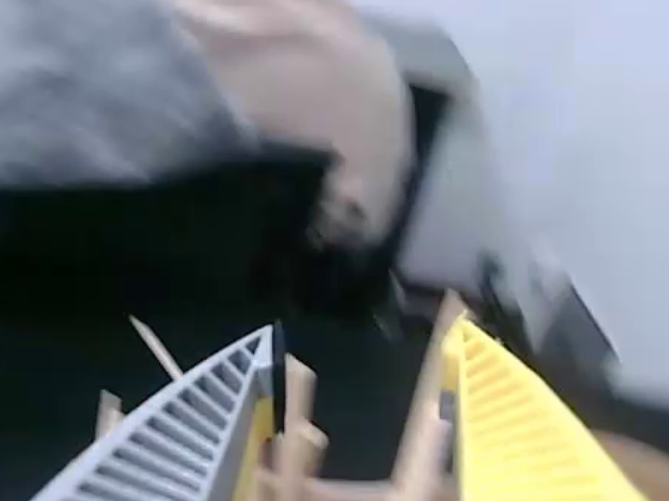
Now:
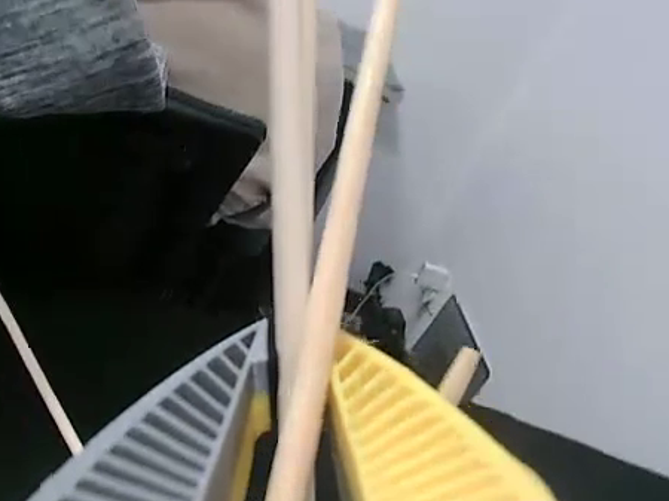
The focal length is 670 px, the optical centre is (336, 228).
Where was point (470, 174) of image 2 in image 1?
[561, 159]
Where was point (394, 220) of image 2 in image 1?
[493, 217]
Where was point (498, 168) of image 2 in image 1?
[587, 149]
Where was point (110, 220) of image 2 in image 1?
[224, 253]
